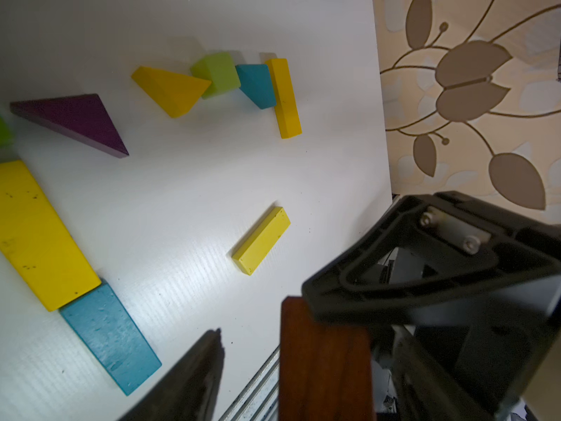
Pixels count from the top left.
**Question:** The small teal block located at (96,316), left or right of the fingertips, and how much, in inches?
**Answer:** It's 6.2 in left.

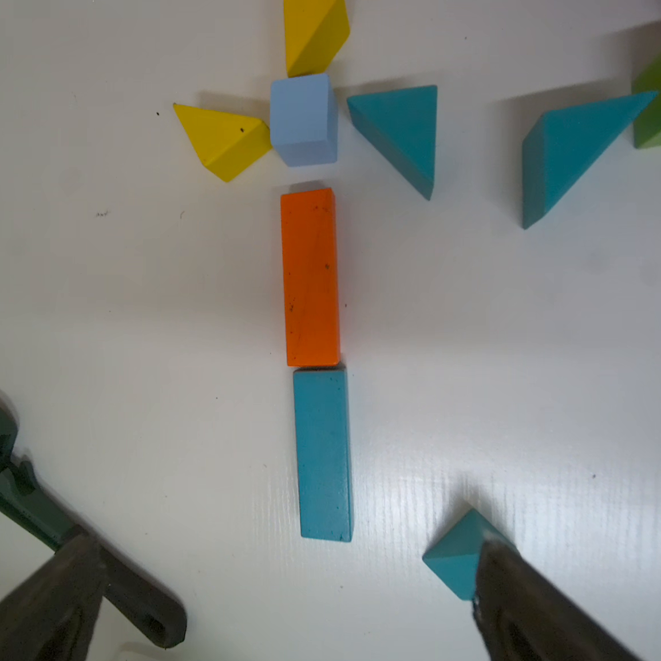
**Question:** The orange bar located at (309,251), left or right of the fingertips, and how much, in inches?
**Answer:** It's 0.5 in right.

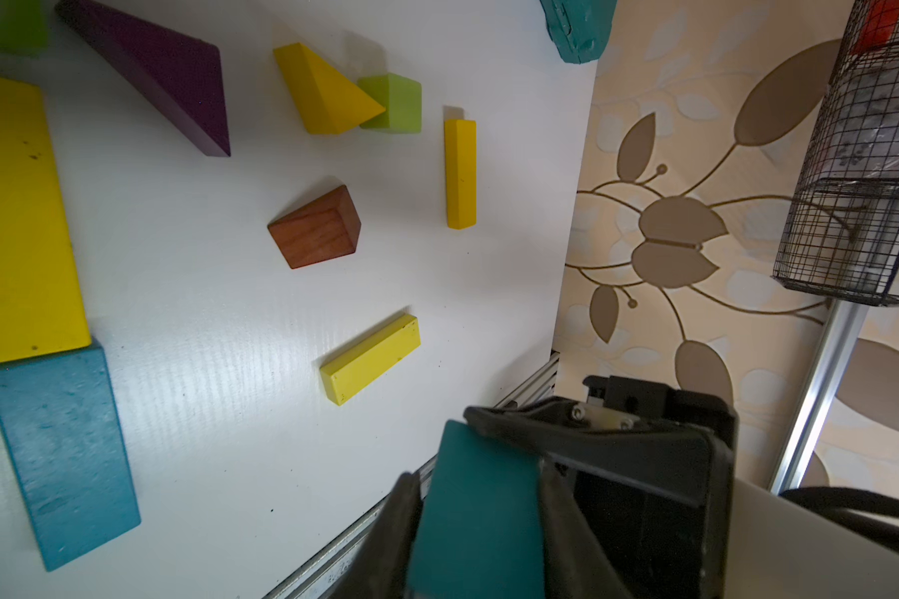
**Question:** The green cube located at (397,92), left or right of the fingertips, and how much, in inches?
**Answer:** It's 2.0 in left.

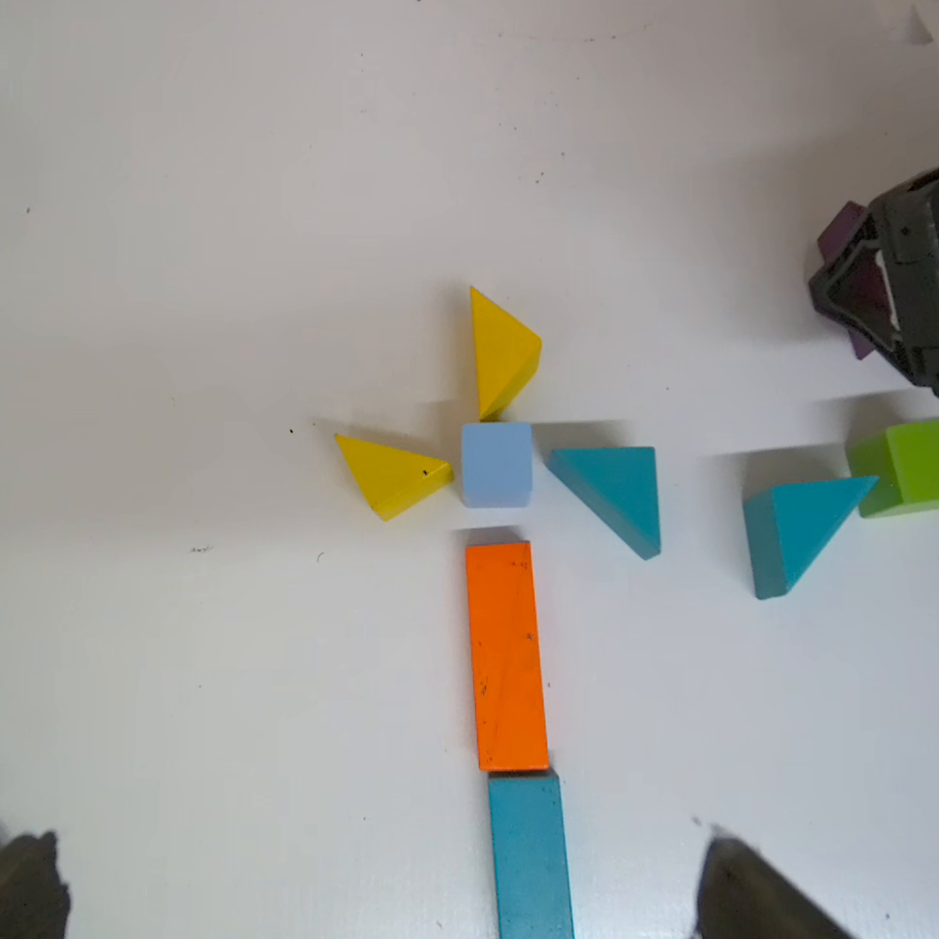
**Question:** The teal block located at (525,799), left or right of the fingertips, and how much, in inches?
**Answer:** It's 2.4 in right.

